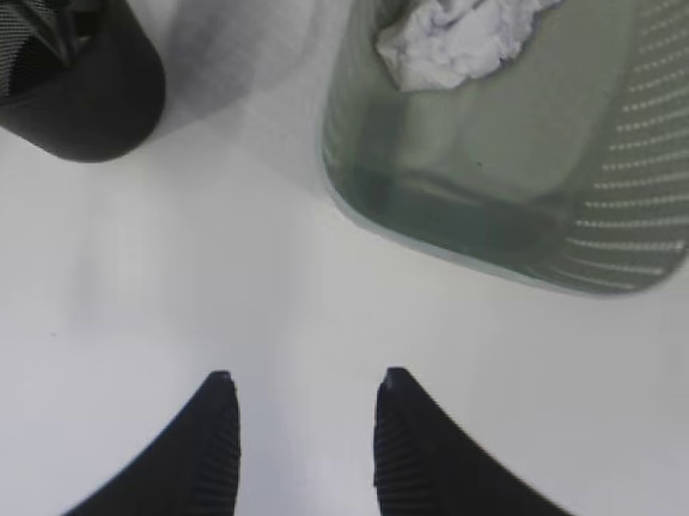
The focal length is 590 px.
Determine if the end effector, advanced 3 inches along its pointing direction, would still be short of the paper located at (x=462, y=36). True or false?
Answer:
true
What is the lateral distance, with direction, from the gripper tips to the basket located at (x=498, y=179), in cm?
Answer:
10.6 centimetres right
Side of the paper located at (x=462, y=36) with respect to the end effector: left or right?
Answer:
right
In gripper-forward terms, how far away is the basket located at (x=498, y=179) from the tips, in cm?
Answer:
19.7 centimetres
